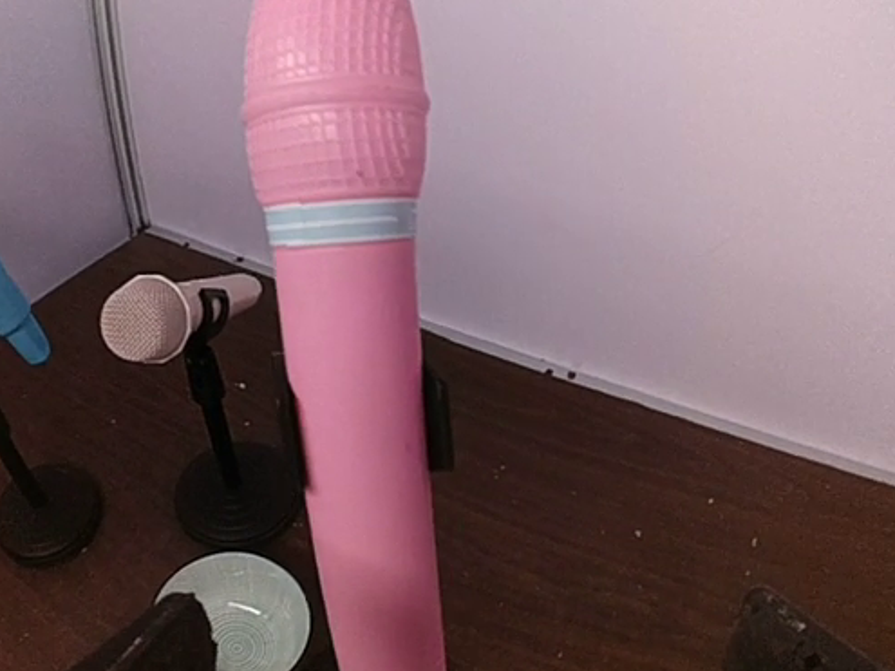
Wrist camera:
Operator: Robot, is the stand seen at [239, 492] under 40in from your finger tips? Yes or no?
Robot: yes
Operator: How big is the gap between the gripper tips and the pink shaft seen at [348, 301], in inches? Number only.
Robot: 2.9
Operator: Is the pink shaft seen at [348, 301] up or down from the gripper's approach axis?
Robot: up
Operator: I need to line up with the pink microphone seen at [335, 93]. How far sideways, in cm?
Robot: 2.8 left
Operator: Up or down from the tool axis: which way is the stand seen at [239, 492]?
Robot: down
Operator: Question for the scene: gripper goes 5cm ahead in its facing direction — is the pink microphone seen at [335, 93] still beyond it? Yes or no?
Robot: yes
